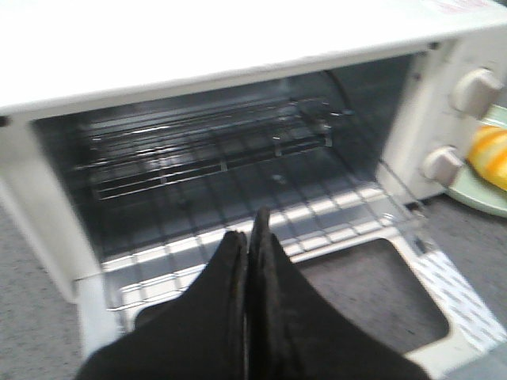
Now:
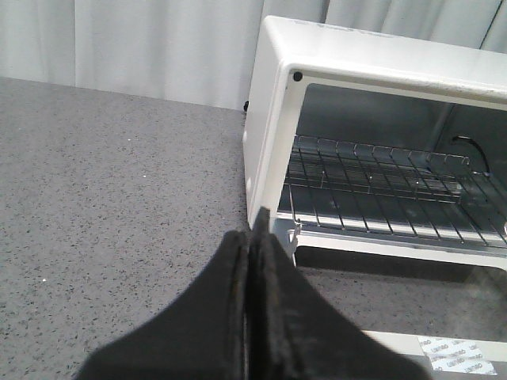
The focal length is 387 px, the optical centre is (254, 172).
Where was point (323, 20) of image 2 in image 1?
out of view
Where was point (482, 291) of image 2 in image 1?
[364, 259]
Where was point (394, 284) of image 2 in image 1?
hidden
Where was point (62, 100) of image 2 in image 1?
out of view
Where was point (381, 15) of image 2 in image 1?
out of view
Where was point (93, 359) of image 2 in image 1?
on the gripper
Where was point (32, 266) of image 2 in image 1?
out of view
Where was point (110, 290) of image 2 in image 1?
out of view
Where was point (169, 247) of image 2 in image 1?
out of view
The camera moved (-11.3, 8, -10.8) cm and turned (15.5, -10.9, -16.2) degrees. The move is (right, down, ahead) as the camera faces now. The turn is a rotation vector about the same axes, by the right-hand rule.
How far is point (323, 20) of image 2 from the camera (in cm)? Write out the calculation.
Match in image 1: out of view, so can't triangulate
Depth by eye ~ 67.5 cm
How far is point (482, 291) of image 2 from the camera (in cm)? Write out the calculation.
Match in image 1: (364, 259)
Lens distortion: small
Corrected for the turn = (364, 259) rotated by (-15.5, 10.9, 16.2) degrees = (416, 436)
Parallax in y = 436 - 291 = 145 px
Pixels from centre = 436 - 172 = 264 px
Depth = (focal length * move down - pixels from centre * move ahead) / parallax = (387 * 8 - 264 * (-10.8)) / 145 = (3096 - (-2851.2)) / 145 = 5947.2 / 145 = 41.0 cm
